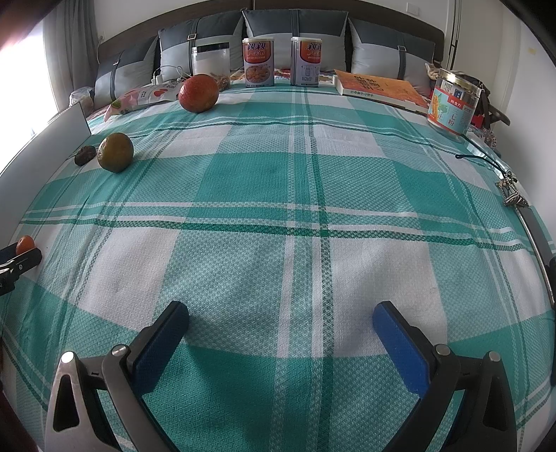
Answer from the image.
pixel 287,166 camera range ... 18.9cm
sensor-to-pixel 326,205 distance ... 15.6cm
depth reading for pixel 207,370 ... 8.5cm
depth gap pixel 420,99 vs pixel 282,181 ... 17.5cm
